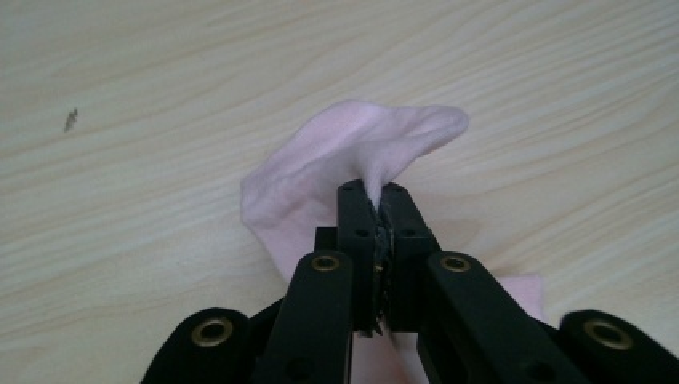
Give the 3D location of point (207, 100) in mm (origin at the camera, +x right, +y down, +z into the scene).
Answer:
(-79, -55, 207)

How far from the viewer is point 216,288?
0.166m

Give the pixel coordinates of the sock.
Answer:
[353, 151]

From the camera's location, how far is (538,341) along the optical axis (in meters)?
0.052

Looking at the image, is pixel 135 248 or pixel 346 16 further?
pixel 346 16

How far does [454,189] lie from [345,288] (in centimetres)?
12.9

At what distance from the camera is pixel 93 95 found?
21.2cm

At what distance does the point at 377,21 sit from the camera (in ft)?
0.735

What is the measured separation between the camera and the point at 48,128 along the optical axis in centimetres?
20.4

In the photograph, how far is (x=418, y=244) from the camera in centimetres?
8.0

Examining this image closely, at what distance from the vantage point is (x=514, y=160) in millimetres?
184

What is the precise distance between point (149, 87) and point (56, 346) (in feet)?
0.480

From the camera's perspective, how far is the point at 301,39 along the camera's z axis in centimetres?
22.1

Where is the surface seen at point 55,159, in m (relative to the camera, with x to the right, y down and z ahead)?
(-0.162, -0.019, 0.196)

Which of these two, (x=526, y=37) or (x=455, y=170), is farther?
(x=526, y=37)

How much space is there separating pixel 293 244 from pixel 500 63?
0.163 metres

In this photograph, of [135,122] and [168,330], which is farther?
[135,122]

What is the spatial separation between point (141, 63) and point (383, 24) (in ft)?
0.513
